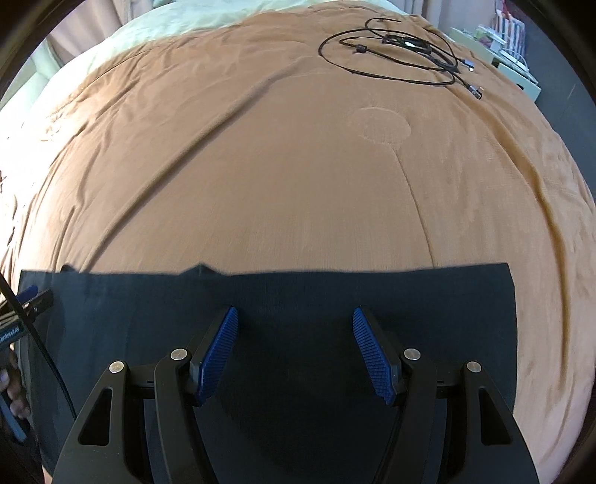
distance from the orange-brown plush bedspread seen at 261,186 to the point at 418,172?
Around 12.7 centimetres, point to point.
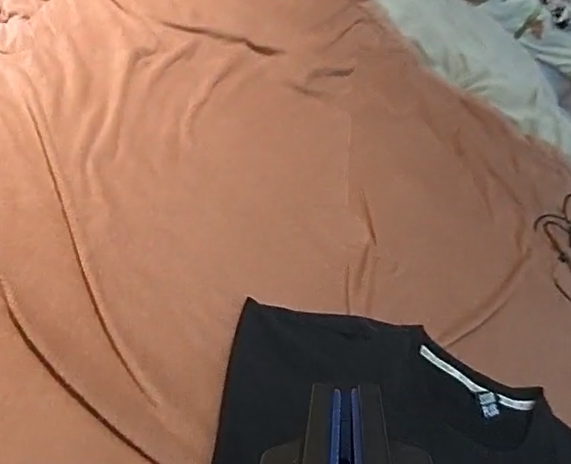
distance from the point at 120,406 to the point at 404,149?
Around 50.8 centimetres, point to point.
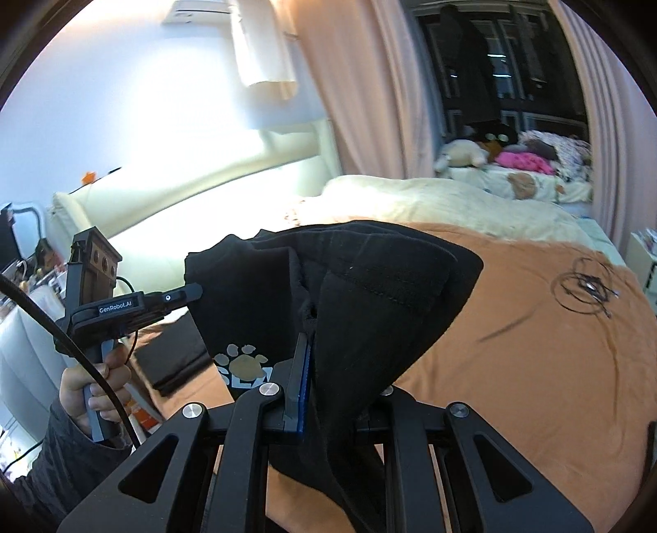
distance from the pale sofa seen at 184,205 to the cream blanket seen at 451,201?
Around 121.3 centimetres, point to point.
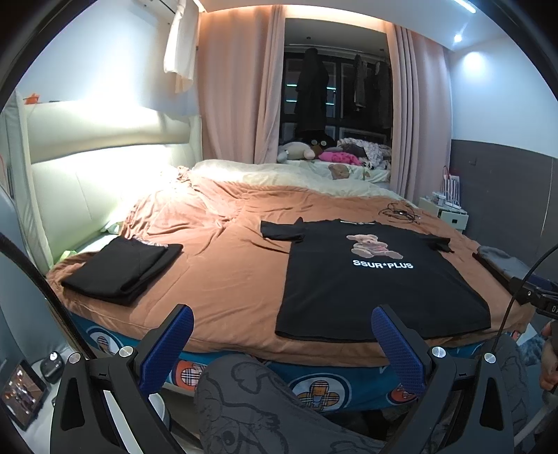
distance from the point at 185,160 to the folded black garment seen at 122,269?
Around 131.0 centimetres, point to point.
